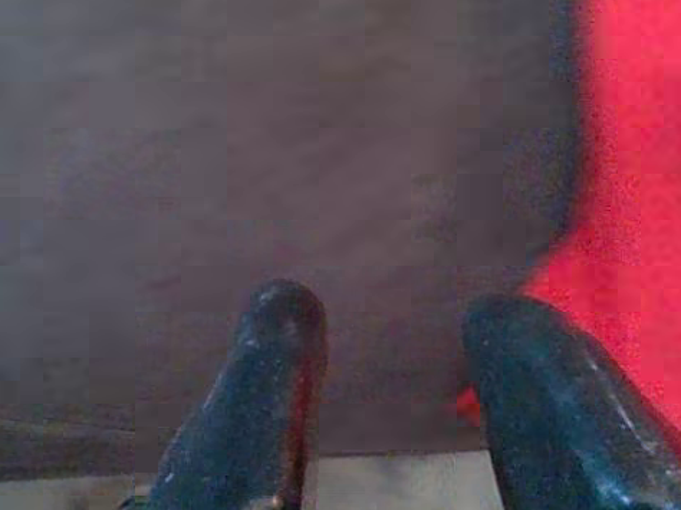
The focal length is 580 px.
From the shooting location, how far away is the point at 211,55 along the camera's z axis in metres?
0.234

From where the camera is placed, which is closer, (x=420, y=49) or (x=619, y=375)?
(x=619, y=375)

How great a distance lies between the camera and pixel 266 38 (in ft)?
0.770

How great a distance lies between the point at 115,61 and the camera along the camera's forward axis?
0.768 ft

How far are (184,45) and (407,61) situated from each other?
0.089 metres

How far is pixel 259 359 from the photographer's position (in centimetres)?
7.3

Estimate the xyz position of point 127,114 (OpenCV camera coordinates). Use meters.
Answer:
(-0.085, -0.056, 0.230)

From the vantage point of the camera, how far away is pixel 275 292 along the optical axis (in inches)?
3.75

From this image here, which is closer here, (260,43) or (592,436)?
(592,436)

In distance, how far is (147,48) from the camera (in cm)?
23.4

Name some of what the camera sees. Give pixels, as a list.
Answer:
- red pillow (678,188)

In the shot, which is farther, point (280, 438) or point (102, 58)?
point (102, 58)

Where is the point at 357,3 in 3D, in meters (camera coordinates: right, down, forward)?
(0.006, -0.101, 0.238)

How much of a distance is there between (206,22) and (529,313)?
0.650 feet

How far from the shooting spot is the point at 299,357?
0.249ft

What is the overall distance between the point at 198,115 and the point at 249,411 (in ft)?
0.609

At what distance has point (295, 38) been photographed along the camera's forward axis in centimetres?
23.5
